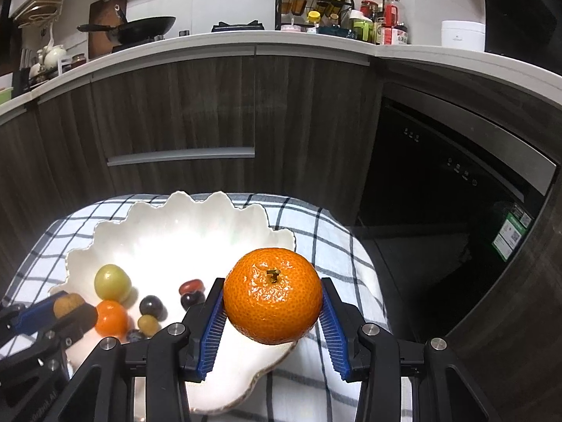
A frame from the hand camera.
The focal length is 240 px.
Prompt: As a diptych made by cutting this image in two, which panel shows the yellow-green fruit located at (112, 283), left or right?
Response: left

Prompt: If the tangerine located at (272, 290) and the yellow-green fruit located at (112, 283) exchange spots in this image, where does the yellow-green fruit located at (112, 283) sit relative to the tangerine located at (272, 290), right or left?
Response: right

